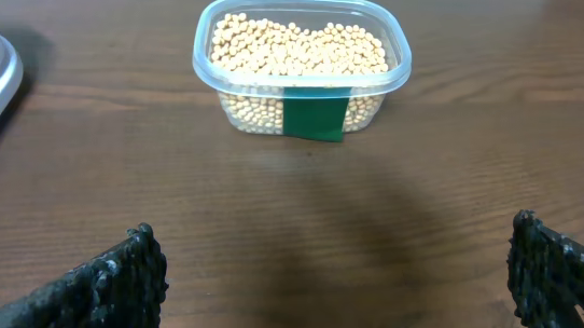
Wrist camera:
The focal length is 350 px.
Q1. how much the gripper must go left-right, up-down and front-back for touching the white plastic scale at (x=4, y=66)? Use a full sentence.
A1. In gripper coordinates, the offset from the fingertips to the white plastic scale at (x=4, y=66) is 25.9 centimeters left, 0.6 centimeters up and 19.9 centimeters forward.

